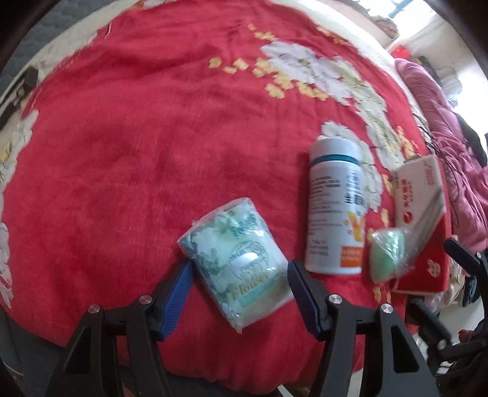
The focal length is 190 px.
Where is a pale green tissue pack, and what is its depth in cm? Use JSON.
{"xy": [237, 260], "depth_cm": 10.7}
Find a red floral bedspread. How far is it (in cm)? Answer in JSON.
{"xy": [137, 137], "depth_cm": 12.0}
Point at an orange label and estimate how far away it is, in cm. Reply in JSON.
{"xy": [351, 257], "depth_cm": 11.6}
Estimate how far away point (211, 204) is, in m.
0.128
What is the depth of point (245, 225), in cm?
11.4
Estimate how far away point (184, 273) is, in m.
0.098
